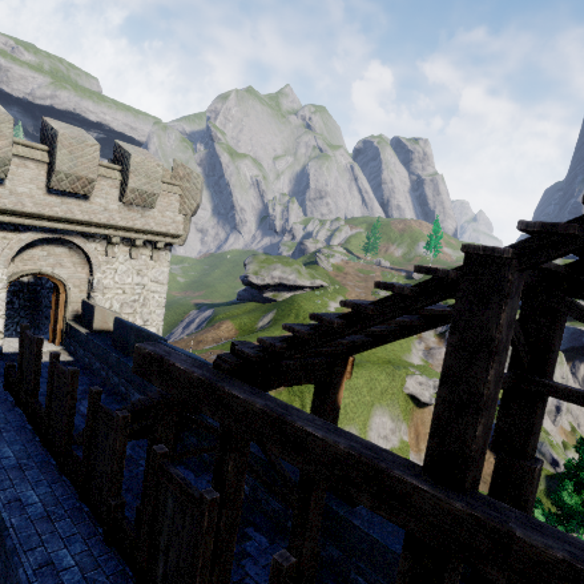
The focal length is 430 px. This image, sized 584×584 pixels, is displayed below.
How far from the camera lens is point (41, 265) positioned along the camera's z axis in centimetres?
1609

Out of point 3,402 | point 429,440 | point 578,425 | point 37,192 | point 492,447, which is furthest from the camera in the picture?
point 578,425

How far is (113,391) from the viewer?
13332mm

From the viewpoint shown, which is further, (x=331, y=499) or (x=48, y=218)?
(x=48, y=218)

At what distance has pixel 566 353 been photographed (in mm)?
64407

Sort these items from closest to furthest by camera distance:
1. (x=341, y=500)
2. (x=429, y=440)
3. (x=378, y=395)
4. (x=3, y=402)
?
(x=429, y=440) < (x=341, y=500) < (x=3, y=402) < (x=378, y=395)

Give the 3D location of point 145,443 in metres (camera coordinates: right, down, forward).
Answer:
(-3.41, 3.63, 10.39)

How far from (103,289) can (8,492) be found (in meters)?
11.8

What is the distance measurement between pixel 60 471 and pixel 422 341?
5303 centimetres

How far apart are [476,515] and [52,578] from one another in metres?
4.95

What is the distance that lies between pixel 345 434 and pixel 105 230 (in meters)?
15.6

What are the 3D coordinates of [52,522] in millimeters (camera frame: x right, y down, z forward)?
(-3166, 3102, 5957)

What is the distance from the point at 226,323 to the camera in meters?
58.7

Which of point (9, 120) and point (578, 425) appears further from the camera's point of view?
point (578, 425)

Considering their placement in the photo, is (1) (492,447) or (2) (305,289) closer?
(1) (492,447)

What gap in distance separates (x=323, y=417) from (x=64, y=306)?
1426 centimetres

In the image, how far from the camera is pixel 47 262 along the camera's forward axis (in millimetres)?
16196

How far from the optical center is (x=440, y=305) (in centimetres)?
455

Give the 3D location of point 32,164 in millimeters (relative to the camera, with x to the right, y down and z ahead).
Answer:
(-8122, -4015, 14514)

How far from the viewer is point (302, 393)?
126ft

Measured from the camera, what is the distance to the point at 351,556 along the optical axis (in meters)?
6.56

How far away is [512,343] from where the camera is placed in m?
3.43

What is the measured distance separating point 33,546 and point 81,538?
1.68ft
